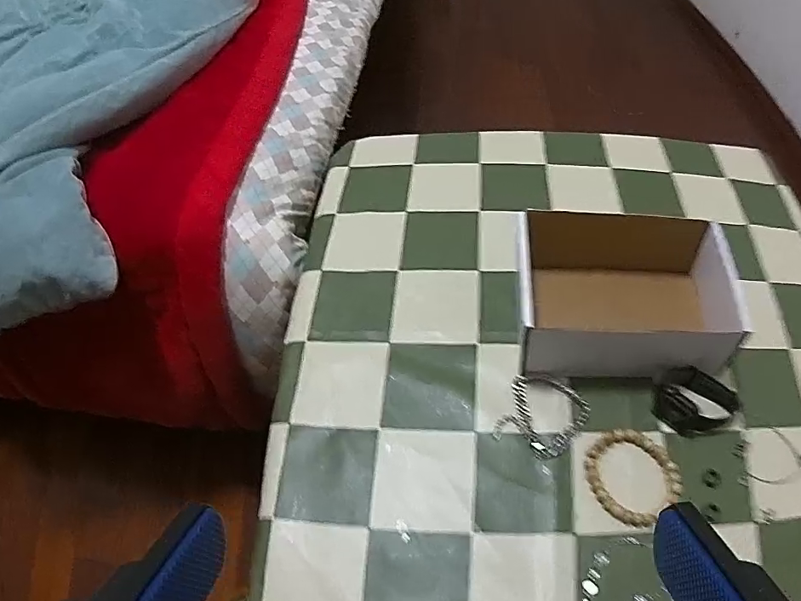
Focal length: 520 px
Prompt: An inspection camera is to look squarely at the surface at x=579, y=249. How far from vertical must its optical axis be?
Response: 86°

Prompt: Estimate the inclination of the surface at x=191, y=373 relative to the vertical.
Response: 18°

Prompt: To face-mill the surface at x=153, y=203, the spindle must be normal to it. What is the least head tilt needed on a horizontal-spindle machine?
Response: 85°

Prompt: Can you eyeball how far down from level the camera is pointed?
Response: 53°

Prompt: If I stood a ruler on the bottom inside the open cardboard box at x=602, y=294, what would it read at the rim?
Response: 6.9 cm

